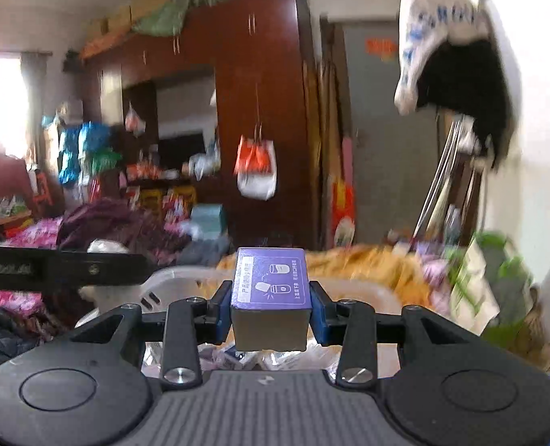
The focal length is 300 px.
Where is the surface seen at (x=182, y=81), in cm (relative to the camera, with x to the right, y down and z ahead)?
(-97.9, -148.9, 282.1)

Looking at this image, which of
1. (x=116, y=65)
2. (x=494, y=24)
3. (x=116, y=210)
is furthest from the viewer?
(x=116, y=65)

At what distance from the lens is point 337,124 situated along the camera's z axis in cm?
252.8

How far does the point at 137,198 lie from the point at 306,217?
1.696 meters

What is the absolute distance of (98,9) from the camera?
264.6cm

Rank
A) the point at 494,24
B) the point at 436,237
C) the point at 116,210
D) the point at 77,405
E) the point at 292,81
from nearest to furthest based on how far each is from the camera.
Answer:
the point at 77,405, the point at 494,24, the point at 116,210, the point at 436,237, the point at 292,81

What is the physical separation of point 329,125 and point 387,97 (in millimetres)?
578

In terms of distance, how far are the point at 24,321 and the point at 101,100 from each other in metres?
3.006

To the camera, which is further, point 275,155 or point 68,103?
point 68,103

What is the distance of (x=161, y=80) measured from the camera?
269.9 centimetres

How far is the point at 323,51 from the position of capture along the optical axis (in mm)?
2475

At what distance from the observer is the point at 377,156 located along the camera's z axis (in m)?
2.445

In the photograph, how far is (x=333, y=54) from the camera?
2443 mm

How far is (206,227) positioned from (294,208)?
78.9 cm

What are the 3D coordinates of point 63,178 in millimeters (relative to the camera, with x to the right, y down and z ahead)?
(-2337, -481, 2711)

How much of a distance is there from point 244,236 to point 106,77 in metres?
2.416

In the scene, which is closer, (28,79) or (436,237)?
(436,237)

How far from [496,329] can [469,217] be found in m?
0.956

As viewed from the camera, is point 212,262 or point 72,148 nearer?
point 212,262

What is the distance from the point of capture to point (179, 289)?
375mm

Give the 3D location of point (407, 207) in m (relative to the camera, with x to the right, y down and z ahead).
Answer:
(1.163, -0.128, 2.453)

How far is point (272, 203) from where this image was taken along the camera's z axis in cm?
250.9

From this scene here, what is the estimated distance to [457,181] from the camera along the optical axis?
144.5 centimetres
